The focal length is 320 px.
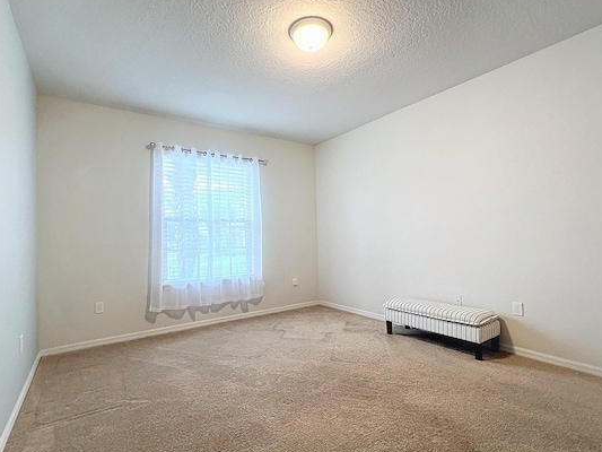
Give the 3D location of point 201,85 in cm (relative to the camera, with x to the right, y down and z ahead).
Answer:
(-96, -135, 313)

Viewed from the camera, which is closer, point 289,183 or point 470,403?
point 470,403

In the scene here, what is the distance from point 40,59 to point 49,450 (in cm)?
284

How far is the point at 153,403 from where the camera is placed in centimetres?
204

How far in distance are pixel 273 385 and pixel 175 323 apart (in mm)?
2026

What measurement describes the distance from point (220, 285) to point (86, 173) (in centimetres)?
195

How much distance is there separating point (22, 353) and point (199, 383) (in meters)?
1.24

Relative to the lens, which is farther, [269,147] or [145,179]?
[269,147]

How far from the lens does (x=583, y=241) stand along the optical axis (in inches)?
94.5

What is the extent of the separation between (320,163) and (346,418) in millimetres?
3893

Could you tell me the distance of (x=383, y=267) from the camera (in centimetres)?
404

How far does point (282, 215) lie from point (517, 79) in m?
3.12

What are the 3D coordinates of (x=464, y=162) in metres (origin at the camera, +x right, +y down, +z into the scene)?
(1.64, -0.63, 3.20)

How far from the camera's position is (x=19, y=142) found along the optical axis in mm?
2361

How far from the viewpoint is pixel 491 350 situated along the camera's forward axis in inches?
112

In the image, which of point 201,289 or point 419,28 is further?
point 201,289

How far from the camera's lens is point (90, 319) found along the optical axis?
3.32m

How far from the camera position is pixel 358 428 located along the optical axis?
1.71 m

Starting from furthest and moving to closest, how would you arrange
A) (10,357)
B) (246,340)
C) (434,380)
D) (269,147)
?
(269,147) > (246,340) > (434,380) > (10,357)

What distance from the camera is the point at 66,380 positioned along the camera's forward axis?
245 cm

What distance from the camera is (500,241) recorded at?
2.90 meters

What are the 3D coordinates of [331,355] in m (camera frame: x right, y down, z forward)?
(0.28, 1.19, 2.84)

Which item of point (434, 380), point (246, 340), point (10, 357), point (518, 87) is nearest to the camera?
point (10, 357)
